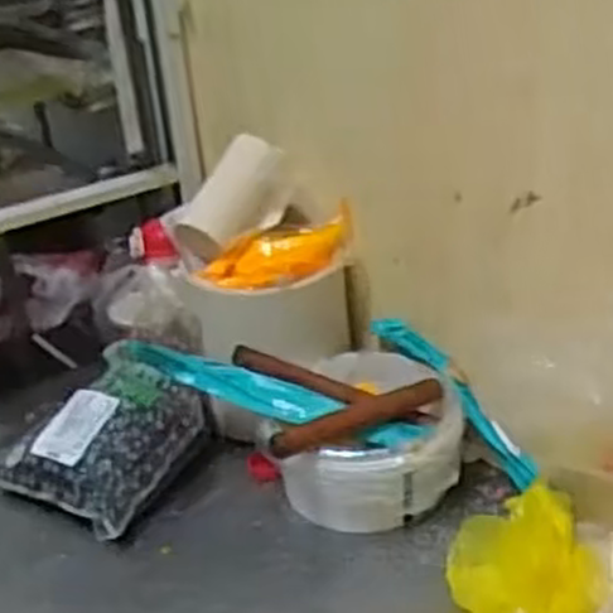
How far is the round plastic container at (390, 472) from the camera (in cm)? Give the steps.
Opposite edges: (277, 463), (462, 463)
True span ≈ 20.5 cm
Span in the image = 462 - 277 = 185 px
Focal length ≈ 1000 px
Depth = focal length × true span / span in the image = 1000 × 20.5 / 185 = 110.8 cm
